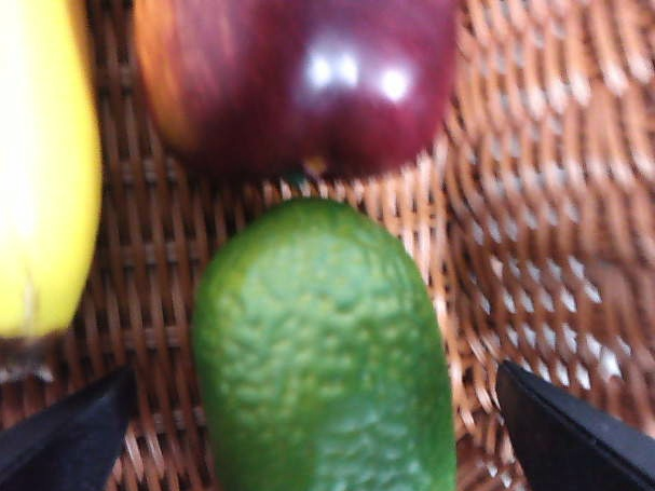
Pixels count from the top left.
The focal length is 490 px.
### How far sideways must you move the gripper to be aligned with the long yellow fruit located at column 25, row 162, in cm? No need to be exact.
About 5 centimeters left, I think.

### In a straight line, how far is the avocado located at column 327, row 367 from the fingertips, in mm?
My estimate: 35 millimeters.

